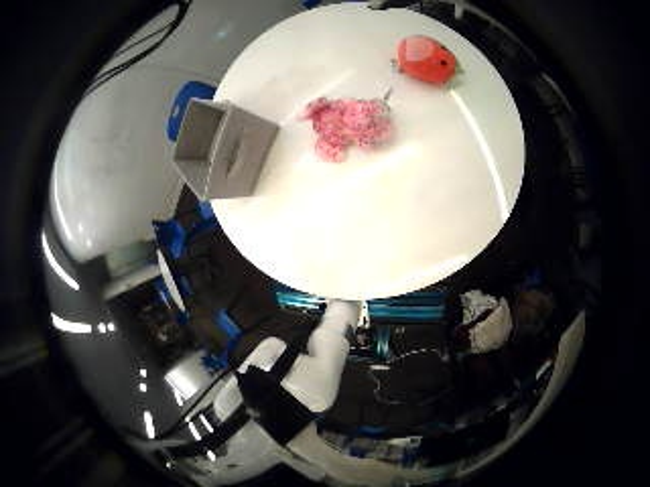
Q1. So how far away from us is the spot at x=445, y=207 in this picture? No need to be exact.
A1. From the lens, the spot at x=445, y=207 is about 249 mm away.

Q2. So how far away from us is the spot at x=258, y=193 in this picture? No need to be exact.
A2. Relative to the camera, the spot at x=258, y=193 sits at a depth of 425 mm.

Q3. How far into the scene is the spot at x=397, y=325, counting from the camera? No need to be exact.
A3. From the lens, the spot at x=397, y=325 is about 419 mm away.

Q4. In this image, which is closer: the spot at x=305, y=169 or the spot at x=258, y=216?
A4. Between the spot at x=305, y=169 and the spot at x=258, y=216, the lens is nearest to the spot at x=305, y=169.

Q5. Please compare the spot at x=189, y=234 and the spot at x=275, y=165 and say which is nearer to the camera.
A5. Comparing the spot at x=189, y=234 with the spot at x=275, y=165, the nearer to the camera is the spot at x=275, y=165.

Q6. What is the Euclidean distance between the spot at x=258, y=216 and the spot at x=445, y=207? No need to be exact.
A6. The distance separating the spot at x=258, y=216 and the spot at x=445, y=207 is roughly 481 mm.

